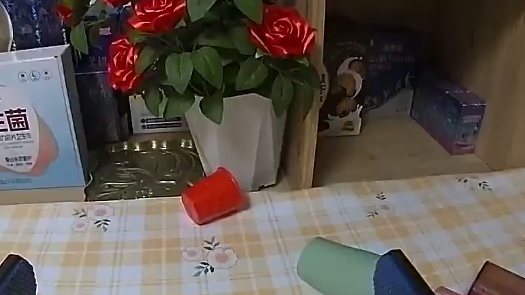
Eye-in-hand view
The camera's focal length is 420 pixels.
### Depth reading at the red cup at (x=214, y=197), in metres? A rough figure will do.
Approximately 0.54 m

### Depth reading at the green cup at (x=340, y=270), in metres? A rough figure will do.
Approximately 0.40 m

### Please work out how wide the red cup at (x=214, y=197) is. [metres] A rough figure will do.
Approximately 0.08 m

